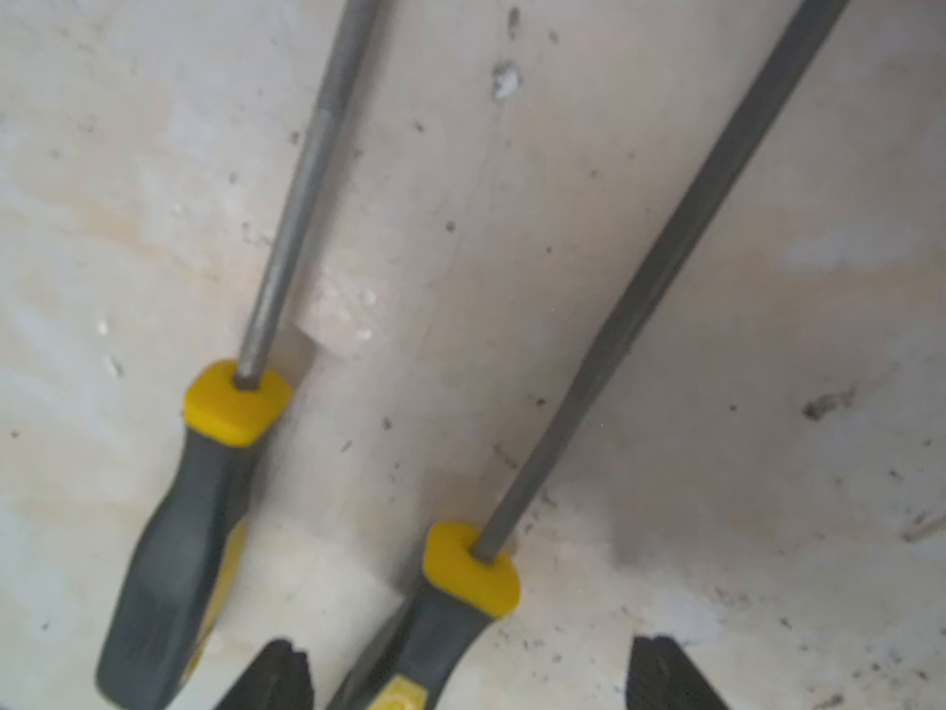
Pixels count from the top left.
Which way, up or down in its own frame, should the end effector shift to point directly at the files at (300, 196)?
up
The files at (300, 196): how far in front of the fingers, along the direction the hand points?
23 mm
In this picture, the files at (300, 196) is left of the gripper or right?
left
